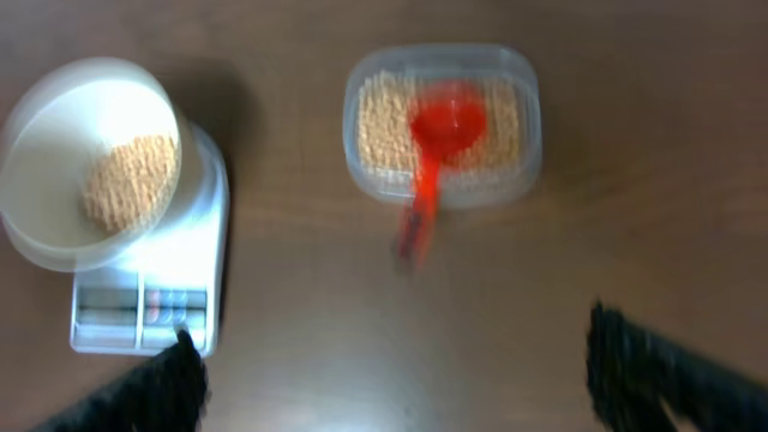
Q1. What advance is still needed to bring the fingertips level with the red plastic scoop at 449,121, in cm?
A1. 27.3 cm or so.

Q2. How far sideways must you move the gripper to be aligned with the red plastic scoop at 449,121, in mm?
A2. 59 mm right, more or less.

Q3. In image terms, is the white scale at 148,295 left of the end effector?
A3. yes

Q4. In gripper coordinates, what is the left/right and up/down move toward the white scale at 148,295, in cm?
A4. It's 22.6 cm left and 15.6 cm down.

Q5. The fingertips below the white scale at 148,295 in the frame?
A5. Yes.

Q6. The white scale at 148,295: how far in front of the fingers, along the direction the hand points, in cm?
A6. 23.4 cm in the pointing direction.

